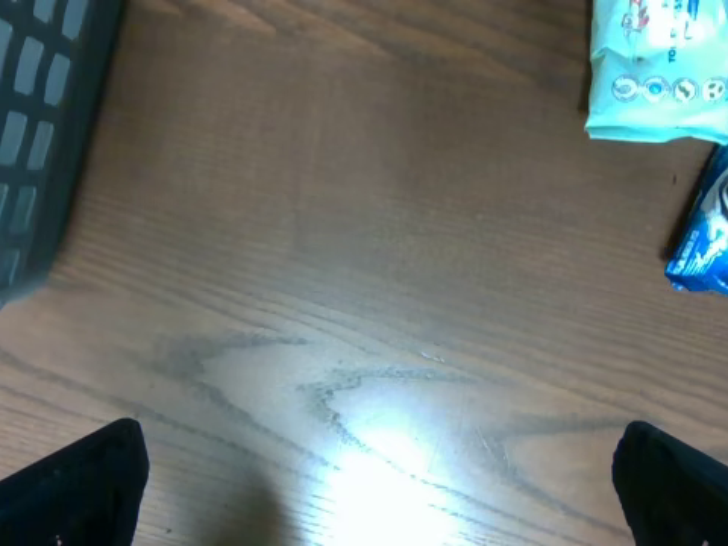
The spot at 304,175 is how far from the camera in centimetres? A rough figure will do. 31
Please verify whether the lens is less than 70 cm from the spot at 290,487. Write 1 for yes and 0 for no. 1
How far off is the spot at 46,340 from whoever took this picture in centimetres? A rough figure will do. 32
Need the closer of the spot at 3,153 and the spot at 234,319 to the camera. spot at 3,153
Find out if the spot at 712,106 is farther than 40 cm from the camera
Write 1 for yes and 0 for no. 0
